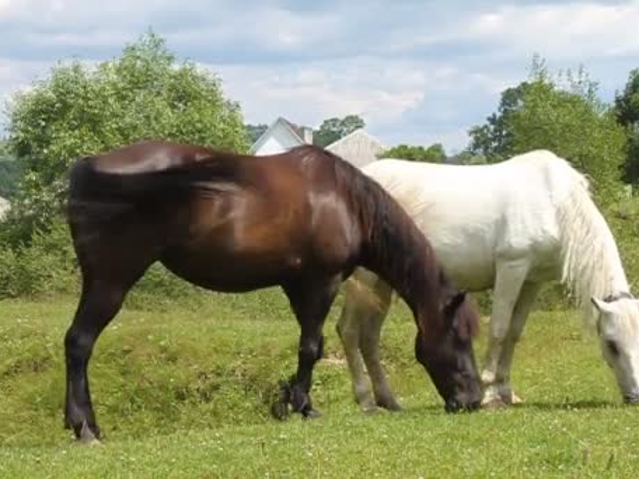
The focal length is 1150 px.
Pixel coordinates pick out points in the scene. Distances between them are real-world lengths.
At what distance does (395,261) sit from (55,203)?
103 feet

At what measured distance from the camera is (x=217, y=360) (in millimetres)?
17870

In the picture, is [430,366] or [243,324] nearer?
[430,366]

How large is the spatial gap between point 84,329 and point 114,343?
9.57 meters

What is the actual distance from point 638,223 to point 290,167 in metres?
23.7

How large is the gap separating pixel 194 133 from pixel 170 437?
34319mm

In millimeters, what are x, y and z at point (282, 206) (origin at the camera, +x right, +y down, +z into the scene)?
(-311, -276, 9635)

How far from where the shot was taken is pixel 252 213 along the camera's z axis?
958 cm

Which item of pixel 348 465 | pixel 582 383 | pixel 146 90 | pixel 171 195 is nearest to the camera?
pixel 348 465

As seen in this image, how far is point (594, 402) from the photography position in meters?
10.6

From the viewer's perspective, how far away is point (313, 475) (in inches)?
282

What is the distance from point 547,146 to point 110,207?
25.2 metres

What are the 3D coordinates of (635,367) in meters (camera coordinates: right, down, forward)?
(2.70, 1.10, 9.74)

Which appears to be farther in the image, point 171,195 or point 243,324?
point 243,324

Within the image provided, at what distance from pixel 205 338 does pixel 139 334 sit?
1169 mm

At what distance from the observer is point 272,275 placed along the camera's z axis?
9.76 metres

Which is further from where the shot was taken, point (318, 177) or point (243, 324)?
point (243, 324)

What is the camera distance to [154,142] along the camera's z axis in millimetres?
9620

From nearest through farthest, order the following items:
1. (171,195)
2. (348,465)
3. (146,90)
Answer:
(348,465) → (171,195) → (146,90)

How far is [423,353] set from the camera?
10130 millimetres

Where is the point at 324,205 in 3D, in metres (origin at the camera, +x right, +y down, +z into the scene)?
(0.04, -0.29, 9.78)

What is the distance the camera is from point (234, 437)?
29.5ft

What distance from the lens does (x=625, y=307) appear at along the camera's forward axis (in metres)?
9.86
